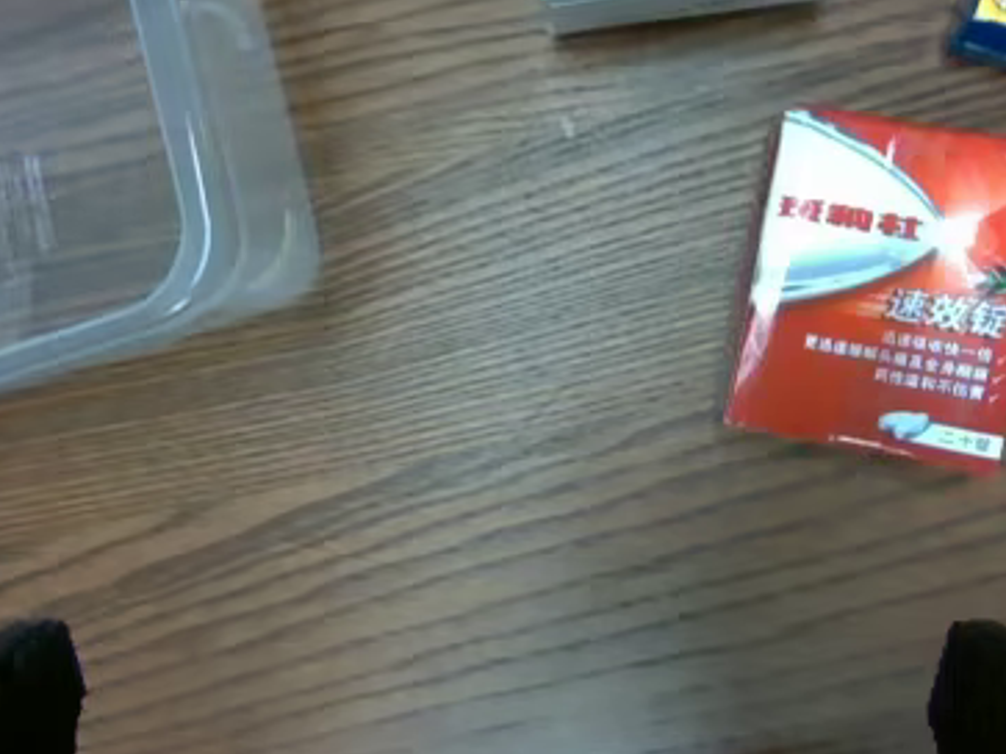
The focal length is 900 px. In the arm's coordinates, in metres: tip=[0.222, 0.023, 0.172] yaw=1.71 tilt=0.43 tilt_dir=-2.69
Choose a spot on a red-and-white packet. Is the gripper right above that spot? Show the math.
Red-and-white packet: pixel (899, 248)
Where the gripper would land: (580, 442)
Gap right in the image ≈ 0.084 m
Gap up in the image ≈ 0.057 m
Image right, in the arm's axes = (cos(yaw), sin(yaw)) = (cos(1.71), sin(1.71)) = (-0.139, 0.990)
Image up, in the arm's axes = (-sin(yaw), cos(yaw)) = (-0.990, -0.139)
Move = gap right · image right + gap up · image up = 0.084 · (-0.139, 0.990) + 0.057 · (-0.990, -0.139) = (-0.068, 0.075) m
Goal = tip + move = (0.222, 0.023) + (-0.068, 0.075) = (0.154, 0.098) m
Distance to move = √((-0.068)² + 0.075²) = 0.101 m
Lined up (within 0.02 m)? 0.101 ≥ 0.02, so no
